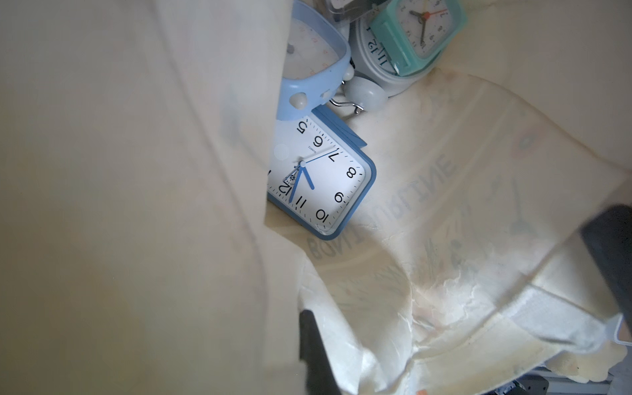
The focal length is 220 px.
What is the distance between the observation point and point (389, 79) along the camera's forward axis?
0.202 m

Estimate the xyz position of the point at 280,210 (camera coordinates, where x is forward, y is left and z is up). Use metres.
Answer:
(0.221, 0.037, -0.012)

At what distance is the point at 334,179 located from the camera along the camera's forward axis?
0.219 m

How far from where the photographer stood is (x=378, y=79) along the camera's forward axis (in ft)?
0.661

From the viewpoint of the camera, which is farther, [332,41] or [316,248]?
[316,248]

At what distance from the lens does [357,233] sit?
25.3 centimetres

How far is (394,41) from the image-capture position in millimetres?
184

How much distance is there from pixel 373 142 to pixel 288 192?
123 millimetres

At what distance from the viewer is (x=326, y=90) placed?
0.533ft

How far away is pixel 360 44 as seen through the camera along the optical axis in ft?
0.620

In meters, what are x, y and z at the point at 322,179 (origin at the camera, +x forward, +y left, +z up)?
(0.217, -0.005, 0.017)

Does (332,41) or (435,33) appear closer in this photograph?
(332,41)

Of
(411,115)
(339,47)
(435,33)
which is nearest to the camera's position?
(339,47)

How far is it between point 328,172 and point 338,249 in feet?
0.247

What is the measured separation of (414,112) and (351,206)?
0.458ft

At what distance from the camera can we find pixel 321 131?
209 mm

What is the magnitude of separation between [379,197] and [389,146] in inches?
2.28

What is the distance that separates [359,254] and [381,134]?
0.438ft

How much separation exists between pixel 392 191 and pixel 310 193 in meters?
0.109

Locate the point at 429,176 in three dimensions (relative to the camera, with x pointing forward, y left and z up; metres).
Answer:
(0.269, -0.132, 0.023)

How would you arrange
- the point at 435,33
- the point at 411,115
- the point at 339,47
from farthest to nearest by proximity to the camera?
the point at 411,115, the point at 435,33, the point at 339,47

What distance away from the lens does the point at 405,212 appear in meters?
0.268
